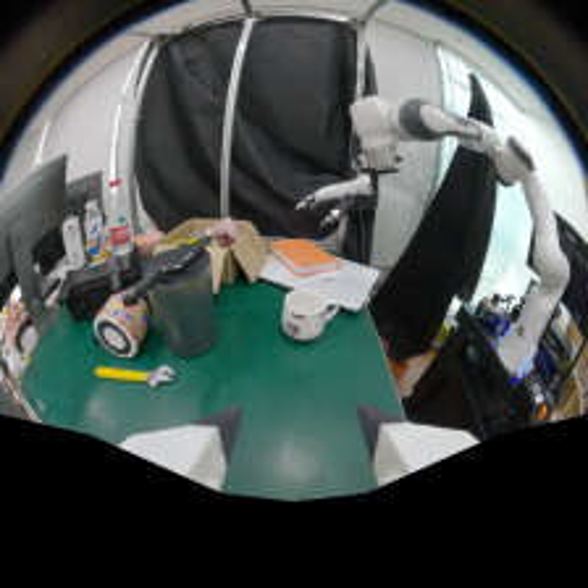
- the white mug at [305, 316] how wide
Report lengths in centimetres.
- 10.4 cm.
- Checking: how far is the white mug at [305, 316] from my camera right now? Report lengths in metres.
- 0.438 m.
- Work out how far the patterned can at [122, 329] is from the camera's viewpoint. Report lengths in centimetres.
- 33.5 cm.
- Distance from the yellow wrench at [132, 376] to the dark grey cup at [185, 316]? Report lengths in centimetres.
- 17.4 cm.
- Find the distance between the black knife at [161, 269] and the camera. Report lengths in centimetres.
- 31.0 cm.
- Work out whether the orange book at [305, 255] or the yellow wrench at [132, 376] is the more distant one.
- The orange book.
